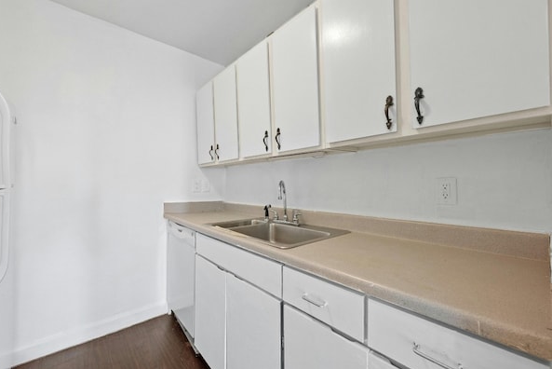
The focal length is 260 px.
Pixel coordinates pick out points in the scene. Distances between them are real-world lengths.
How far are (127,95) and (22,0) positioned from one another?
31.5 inches

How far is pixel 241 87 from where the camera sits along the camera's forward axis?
182cm

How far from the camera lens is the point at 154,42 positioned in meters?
2.25

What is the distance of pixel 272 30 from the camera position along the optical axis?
211cm

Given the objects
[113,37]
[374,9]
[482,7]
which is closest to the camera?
[482,7]

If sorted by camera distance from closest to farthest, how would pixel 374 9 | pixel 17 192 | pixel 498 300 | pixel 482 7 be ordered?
pixel 498 300
pixel 482 7
pixel 374 9
pixel 17 192

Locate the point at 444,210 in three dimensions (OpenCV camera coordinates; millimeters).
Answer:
(746, 113, 1164)

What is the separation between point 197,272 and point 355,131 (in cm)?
127

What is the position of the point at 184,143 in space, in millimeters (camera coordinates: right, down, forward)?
(-878, -398, 2440)

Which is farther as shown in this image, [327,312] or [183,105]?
[183,105]

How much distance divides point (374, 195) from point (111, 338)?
2163mm

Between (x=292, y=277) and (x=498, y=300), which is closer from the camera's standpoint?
(x=498, y=300)

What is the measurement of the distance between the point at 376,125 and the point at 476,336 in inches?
30.2

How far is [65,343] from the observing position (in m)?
1.79

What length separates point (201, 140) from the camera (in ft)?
7.92

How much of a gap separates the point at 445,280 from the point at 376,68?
808mm

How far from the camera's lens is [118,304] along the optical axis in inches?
80.3

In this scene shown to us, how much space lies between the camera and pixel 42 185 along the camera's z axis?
173 cm

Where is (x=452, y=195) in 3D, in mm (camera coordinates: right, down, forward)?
(763, 46, 1134)

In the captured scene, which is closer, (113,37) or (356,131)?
(356,131)

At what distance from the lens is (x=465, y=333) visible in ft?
1.90

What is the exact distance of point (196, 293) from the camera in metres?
1.66

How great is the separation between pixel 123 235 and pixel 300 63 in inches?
73.8
